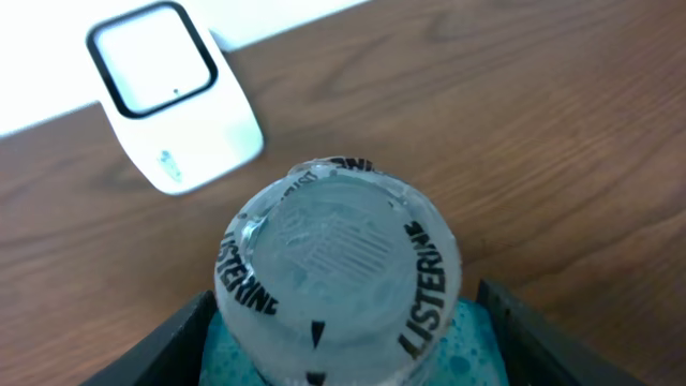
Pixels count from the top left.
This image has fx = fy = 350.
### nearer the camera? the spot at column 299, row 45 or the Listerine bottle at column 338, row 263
the Listerine bottle at column 338, row 263

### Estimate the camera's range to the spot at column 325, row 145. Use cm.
about 29.2 cm

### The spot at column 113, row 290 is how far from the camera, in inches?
about 9.4 in

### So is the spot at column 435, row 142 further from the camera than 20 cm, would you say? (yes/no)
yes

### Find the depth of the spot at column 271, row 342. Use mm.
about 66 mm

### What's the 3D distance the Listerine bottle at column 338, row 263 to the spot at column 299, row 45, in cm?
about 33.6 cm

